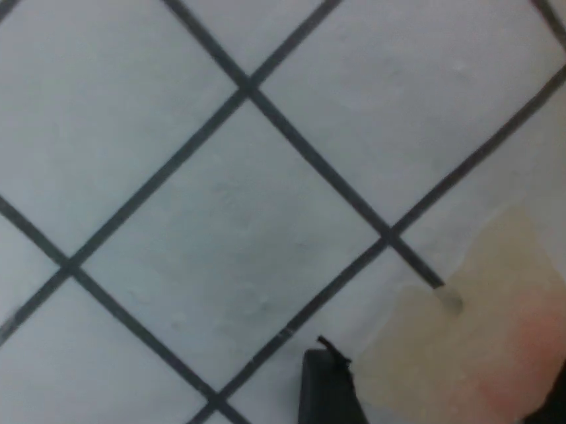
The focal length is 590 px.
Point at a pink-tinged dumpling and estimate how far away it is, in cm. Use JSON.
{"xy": [467, 369], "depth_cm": 12.4}
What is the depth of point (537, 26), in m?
0.12
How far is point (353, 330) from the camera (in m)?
0.12
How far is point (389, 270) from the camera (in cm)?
12.4
